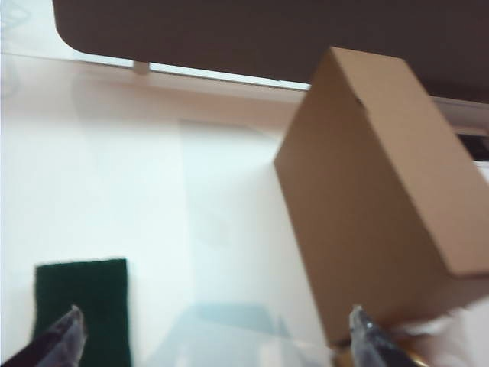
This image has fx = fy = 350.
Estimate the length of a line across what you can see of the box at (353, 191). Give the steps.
True span ~ 19.4 cm
Edge pixels: (288, 211), (470, 157)
Apparent span = sqrt((470 - 288)**2 + (211 - 157)**2) = 190 px
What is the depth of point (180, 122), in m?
0.467
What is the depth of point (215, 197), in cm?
40.8
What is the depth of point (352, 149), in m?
0.305
